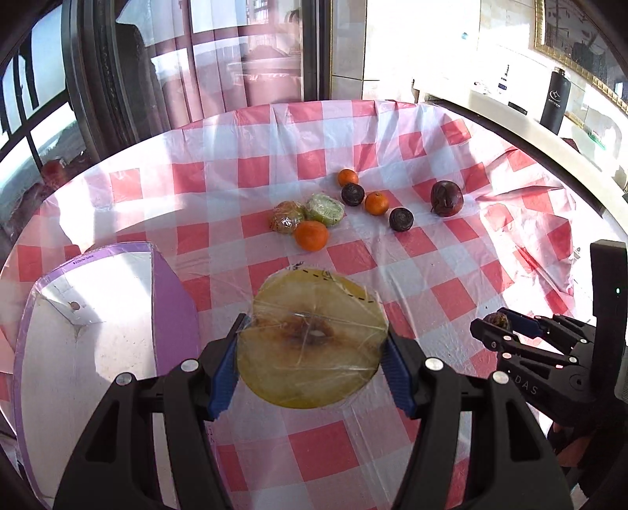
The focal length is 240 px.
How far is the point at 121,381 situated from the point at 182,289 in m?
0.198

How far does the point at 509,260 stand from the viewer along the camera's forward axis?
0.333 meters

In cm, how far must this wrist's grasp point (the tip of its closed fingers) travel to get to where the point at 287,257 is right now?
21.5

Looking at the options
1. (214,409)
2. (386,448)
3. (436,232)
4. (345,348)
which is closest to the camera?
(214,409)

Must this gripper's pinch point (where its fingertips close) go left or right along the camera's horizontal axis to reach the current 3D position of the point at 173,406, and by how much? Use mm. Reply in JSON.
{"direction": "left", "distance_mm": 41}

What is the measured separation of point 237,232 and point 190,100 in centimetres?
42.6

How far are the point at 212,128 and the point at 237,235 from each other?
177 millimetres

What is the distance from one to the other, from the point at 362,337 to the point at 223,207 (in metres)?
0.365

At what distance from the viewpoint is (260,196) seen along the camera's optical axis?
0.414m

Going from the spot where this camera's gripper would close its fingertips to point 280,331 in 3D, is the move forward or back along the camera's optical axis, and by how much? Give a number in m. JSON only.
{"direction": "back", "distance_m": 0.035}

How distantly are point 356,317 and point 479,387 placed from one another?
59mm

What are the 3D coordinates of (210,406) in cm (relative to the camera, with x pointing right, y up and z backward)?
(-3.3, -4.8, -6.3)

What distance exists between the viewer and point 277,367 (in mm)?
88

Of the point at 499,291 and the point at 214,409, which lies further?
the point at 499,291

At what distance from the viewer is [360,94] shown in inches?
18.30

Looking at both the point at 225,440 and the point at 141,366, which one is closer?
the point at 225,440

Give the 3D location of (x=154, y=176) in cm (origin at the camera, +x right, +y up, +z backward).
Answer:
(-25.2, 13.1, -31.1)

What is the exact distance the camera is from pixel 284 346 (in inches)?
3.61

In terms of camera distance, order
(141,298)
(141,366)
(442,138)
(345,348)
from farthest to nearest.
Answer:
(442,138) → (141,298) → (141,366) → (345,348)

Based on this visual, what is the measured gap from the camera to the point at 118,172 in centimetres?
27.3

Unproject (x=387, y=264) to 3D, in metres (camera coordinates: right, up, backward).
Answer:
(0.105, -0.008, -0.331)

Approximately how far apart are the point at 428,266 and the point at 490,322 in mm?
163

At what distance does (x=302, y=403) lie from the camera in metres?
0.083

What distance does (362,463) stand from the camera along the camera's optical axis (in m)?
0.171

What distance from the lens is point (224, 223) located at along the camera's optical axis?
1.273 feet

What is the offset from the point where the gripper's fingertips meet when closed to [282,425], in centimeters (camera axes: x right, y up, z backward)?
(-3.0, -13.2, -6.9)

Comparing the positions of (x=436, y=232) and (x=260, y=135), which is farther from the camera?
(x=436, y=232)
